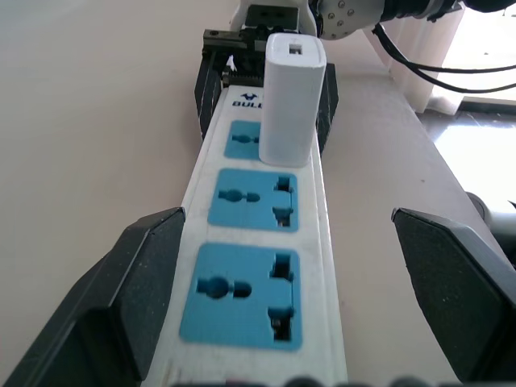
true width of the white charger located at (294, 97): 2.3 centimeters
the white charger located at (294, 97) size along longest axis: 5.8 centimeters
